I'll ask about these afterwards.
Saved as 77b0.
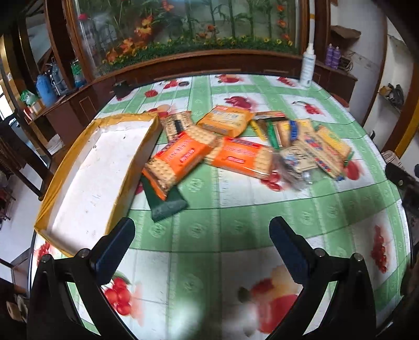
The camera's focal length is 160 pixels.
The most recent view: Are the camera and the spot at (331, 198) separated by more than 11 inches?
No

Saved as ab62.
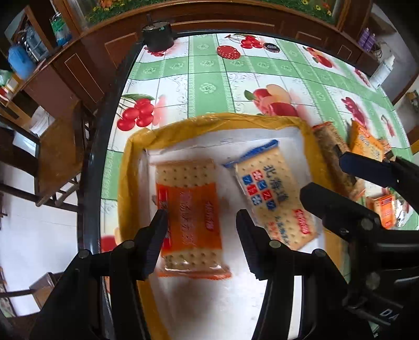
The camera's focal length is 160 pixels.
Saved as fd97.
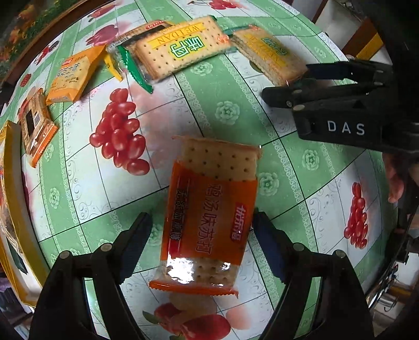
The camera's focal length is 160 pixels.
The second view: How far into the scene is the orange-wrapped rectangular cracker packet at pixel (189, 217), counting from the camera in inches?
The distance from the camera to the orange-wrapped rectangular cracker packet at pixel (189, 217) comes out to 5.2 inches.

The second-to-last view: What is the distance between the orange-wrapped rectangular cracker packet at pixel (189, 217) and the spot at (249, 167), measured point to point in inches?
As the crow flies, the orange-wrapped rectangular cracker packet at pixel (189, 217) to the spot at (249, 167) is 2.7 inches.

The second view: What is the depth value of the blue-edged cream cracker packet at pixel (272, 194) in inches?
The depth of the blue-edged cream cracker packet at pixel (272, 194) is 5.4 inches.

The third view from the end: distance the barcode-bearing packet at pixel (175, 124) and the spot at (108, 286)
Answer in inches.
Measured in 3D, the distance from the barcode-bearing packet at pixel (175, 124) to the spot at (108, 286) is 11.6 inches.

